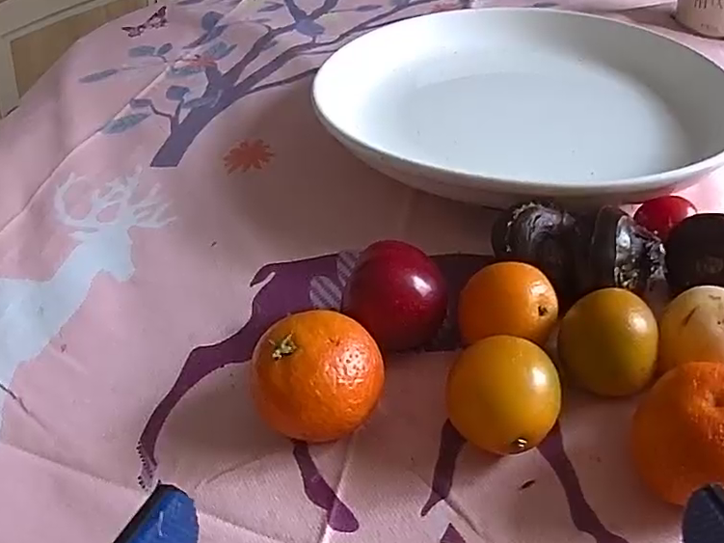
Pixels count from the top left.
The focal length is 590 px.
Which direction, right or left as seen by the camera, moves the pale yellow fruit seen at 711,324 horizontally farther from the big orange seen at 314,364?
Answer:
right
Sweeping the pale yellow fruit seen at 711,324 farther from the big orange seen at 314,364: fingers go on which side of the pale yellow fruit seen at 711,324, right or left, in the camera view?
Answer:
left
